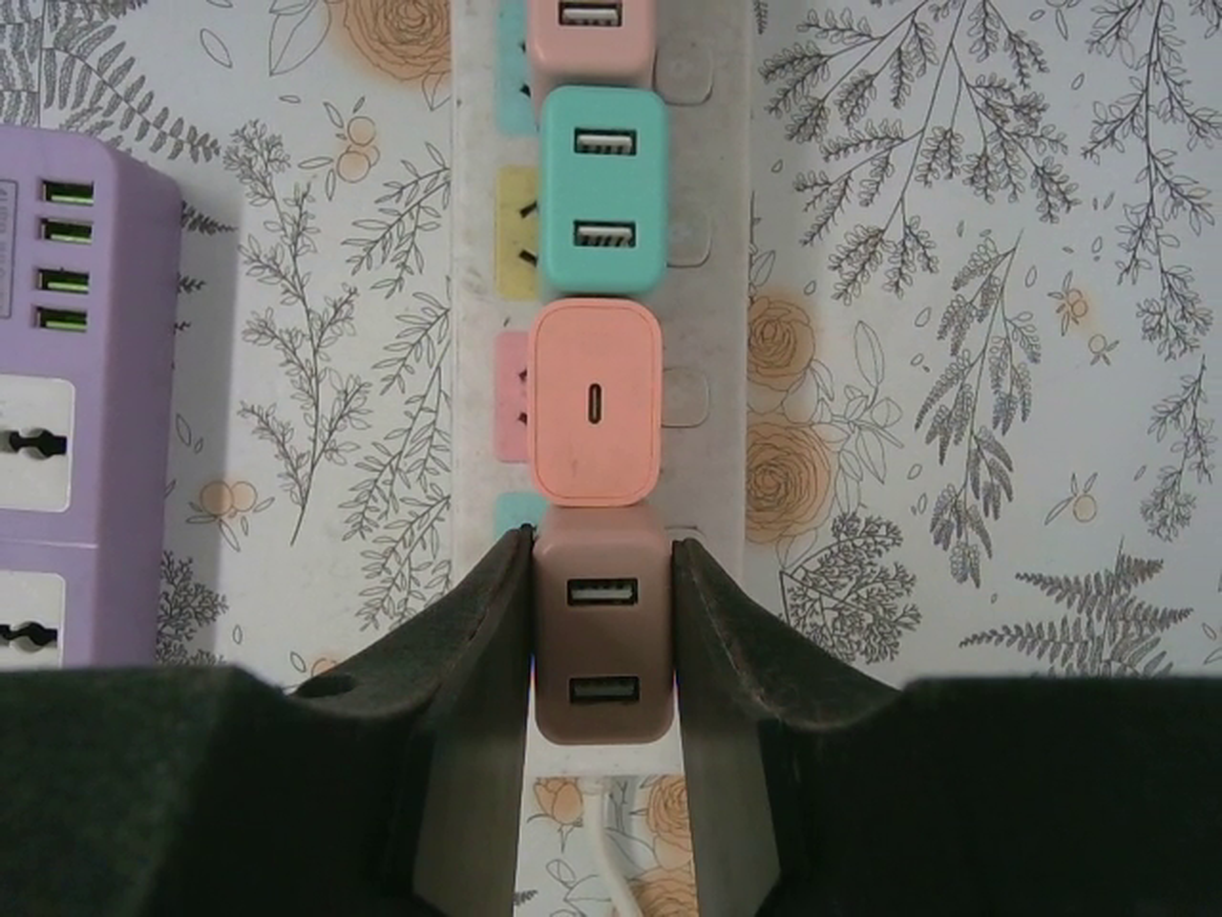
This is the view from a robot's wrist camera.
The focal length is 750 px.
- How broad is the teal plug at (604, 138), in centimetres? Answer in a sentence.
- For the teal plug at (604, 138), the width is 2.4 cm.
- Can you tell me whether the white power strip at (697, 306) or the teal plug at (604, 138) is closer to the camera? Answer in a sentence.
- Looking at the white power strip at (697, 306) and the teal plug at (604, 138), what sits nearer the lens is the teal plug.
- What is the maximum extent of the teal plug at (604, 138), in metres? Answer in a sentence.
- From one end to the other, the teal plug at (604, 138) is roughly 0.039 m.
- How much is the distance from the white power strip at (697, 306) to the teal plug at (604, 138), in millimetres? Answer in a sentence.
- The white power strip at (697, 306) and the teal plug at (604, 138) sit about 58 mm from each other.
